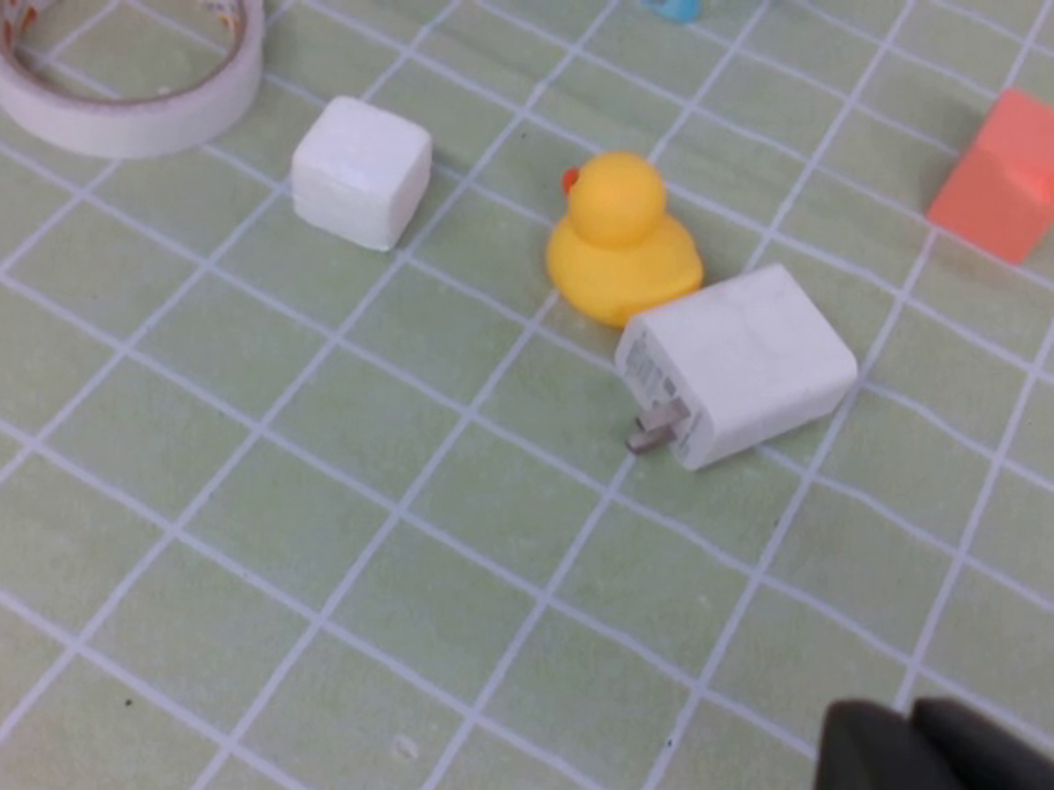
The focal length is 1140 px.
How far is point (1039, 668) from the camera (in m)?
0.337
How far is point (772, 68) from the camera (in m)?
0.455
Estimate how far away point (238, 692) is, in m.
0.307
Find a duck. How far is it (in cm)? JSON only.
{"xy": [625, 259], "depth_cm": 36.5}
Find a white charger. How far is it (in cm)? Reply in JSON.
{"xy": [738, 362], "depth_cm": 34.3}
